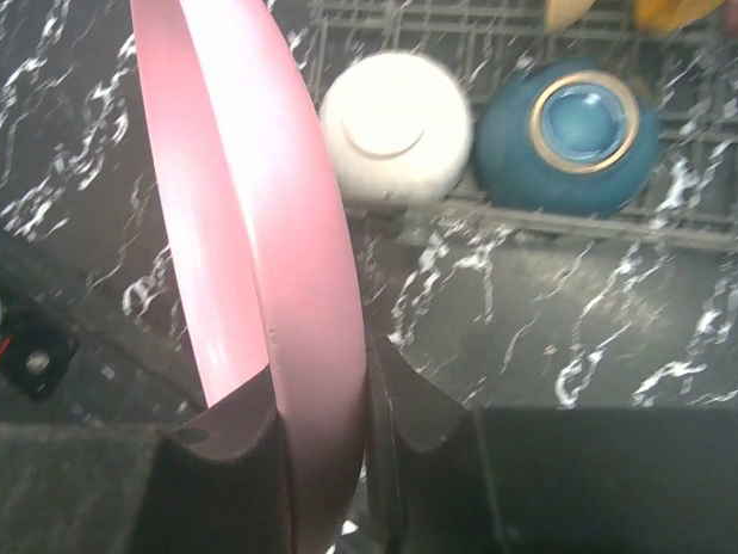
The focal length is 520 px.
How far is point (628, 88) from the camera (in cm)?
30.6
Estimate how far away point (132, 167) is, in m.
0.46
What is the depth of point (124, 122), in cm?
46.1
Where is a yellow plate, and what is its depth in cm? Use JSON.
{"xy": [675, 4], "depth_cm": 29.0}
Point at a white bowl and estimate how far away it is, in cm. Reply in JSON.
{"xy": [394, 112], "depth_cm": 33.4}
